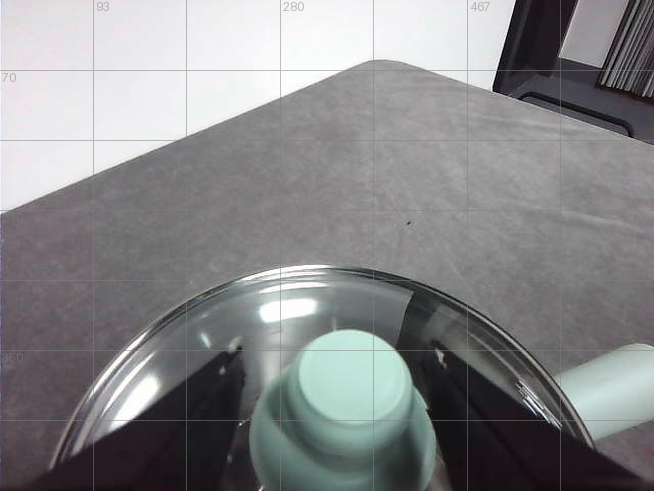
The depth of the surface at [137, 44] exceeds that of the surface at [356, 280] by 26.6 centimetres.
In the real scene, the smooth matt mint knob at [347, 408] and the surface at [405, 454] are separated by 2.0 centimetres, point to point.
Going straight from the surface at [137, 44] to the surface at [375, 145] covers 27.8 centimetres.
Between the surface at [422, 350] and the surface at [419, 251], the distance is 24.8 centimetres.
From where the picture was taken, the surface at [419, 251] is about 42.6 centimetres away.
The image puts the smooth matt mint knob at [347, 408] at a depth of 10.2 centimetres.
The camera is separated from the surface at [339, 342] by 11.6 centimetres.
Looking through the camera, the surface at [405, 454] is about 10.9 centimetres away.
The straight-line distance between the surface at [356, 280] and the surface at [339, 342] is 8.1 centimetres.
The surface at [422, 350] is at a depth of 18.4 centimetres.
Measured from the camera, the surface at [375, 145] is 57.0 centimetres away.
